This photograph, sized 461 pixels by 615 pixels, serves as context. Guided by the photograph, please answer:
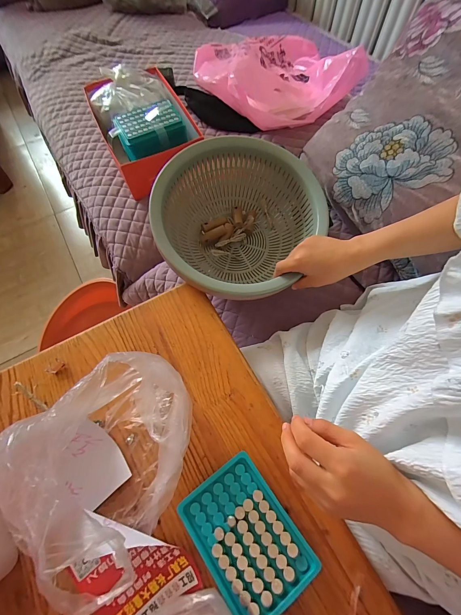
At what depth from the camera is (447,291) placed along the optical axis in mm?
232

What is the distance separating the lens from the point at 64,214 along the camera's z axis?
4.030 ft

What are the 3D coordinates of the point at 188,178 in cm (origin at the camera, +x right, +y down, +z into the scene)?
(-7.6, -23.3, 50.0)

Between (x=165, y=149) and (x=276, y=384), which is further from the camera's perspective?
(x=165, y=149)

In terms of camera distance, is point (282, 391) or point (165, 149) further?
point (165, 149)

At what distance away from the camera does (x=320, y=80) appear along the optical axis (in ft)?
2.50

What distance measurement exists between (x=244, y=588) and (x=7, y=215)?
162.5cm

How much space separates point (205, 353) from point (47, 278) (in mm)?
1000

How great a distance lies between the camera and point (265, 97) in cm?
69.3

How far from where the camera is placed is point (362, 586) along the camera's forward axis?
287 mm

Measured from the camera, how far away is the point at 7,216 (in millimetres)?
1291

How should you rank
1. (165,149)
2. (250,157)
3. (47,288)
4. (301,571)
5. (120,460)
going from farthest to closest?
(47,288) → (165,149) → (250,157) → (120,460) → (301,571)

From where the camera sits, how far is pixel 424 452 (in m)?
0.24

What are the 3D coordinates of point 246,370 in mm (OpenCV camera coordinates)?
(22, 88, 388)

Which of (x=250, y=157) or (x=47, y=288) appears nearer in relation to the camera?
(x=250, y=157)

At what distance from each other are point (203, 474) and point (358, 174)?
0.55 metres

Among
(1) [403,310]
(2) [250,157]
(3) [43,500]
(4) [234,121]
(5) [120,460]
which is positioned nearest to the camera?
(3) [43,500]

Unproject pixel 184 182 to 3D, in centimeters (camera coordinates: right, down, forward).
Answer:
(-8.3, -22.4, 49.6)

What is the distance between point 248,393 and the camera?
37.6 cm

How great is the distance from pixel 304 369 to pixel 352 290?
21.3 centimetres

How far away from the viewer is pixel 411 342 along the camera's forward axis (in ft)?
0.87

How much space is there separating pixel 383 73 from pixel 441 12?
0.411 feet

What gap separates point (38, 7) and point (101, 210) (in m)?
1.11
